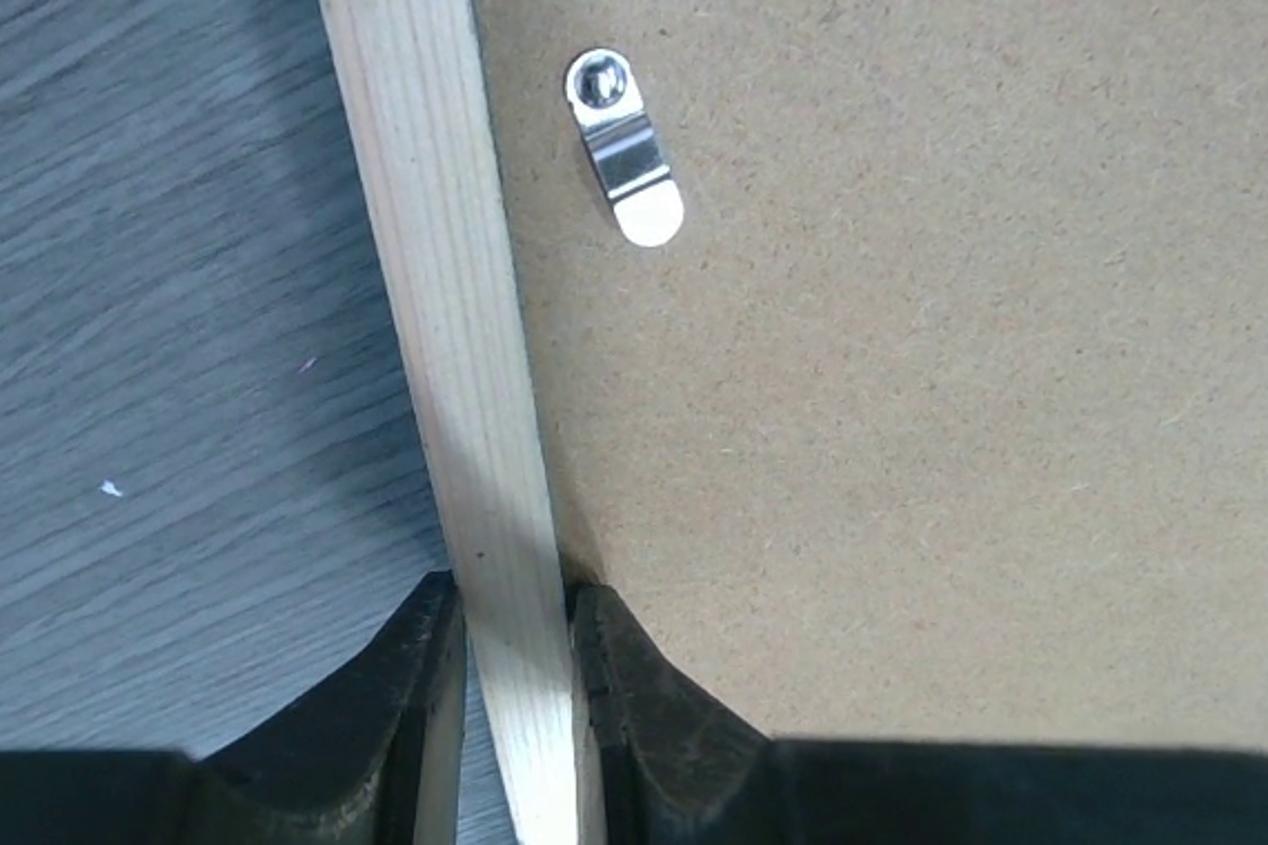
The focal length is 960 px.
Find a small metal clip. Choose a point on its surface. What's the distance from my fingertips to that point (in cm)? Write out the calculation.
Where the fingertips would meet: pixel (512, 597), depth ≈ 14.9 cm
Small metal clip: pixel (603, 96), depth ≈ 11.3 cm
Ahead = object depth − fingertip depth = 11.3 − 14.9 = -3.6 cm
Right of the fingertips ≈ 1.1 cm
Down from the fingertips ≈ -6.3 cm
Straight-line distance = √(ahead² + right² + down²) = √((-3.6)² + 1.1² + (-6.3)²) = 7.3 cm
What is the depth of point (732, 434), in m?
0.140
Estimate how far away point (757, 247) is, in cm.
12.5
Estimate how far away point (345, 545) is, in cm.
15.2
